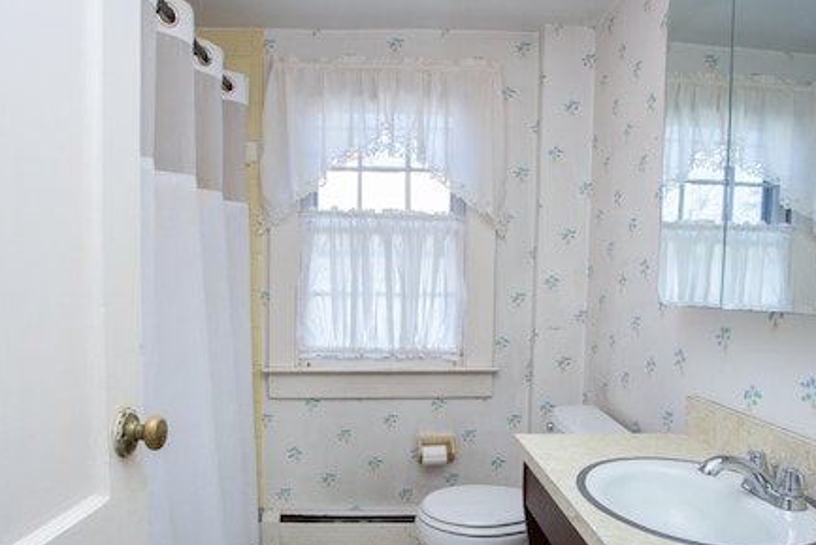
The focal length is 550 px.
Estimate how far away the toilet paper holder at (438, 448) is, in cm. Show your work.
Edge pixels: (416, 450), (455, 450)
Actual size ≈ 16.7 cm
Apparent size = 455 - 416 = 39 px
Depth = focal length × actual size / apparent size = 550 × 16.7 / 39 = 235.5 cm
